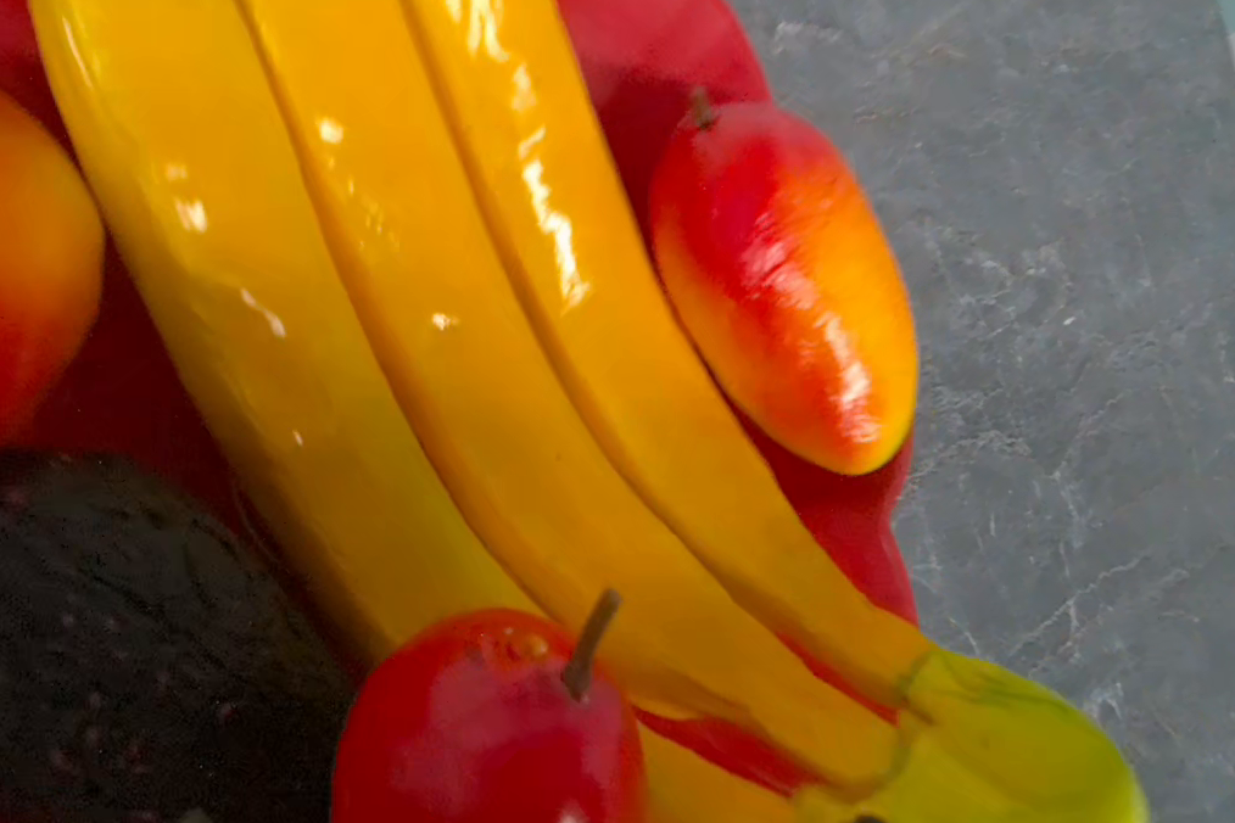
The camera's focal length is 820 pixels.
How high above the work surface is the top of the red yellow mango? 7.0 cm
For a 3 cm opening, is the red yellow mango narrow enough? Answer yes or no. no
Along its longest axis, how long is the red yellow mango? 8.7 cm
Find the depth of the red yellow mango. 17.2 cm
